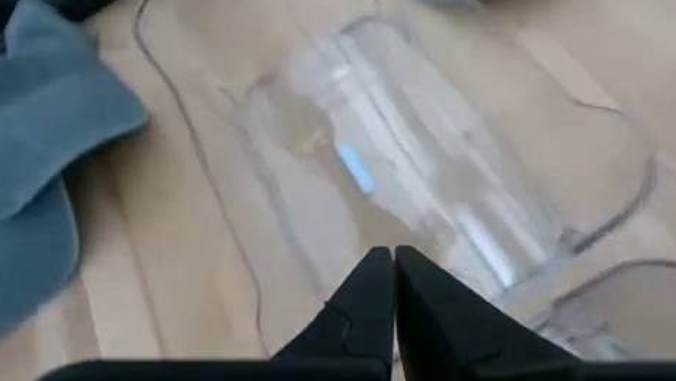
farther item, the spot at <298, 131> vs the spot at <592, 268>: The spot at <298, 131>
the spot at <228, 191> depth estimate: 0.341 metres
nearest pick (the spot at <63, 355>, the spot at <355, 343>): The spot at <355, 343>
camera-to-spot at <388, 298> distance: 0.077 metres
